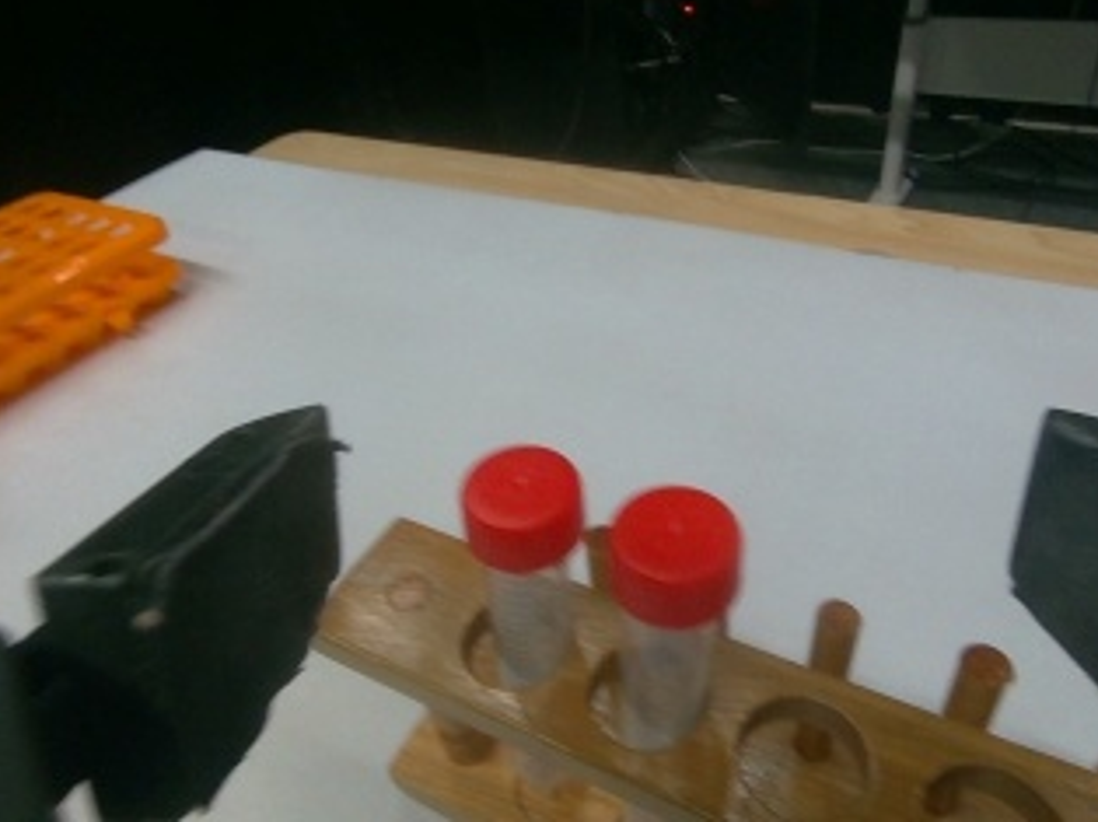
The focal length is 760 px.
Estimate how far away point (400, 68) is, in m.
1.58
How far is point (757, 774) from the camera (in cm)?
13.3
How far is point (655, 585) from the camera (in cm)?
10.9
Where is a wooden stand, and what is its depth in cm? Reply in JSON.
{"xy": [806, 750], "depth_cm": 14.0}
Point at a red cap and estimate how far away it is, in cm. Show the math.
Pixel: (676, 533)
Edge pixels: (674, 487), (674, 627)
Size in pixels = 627 - 487 = 140 px
Physical size ≈ 2.2 cm
Depth = focal length * physical size / size in pixels = 760 * 2.2 / 140 = 11.9 cm
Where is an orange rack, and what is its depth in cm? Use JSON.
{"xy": [54, 271], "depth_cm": 39.6}
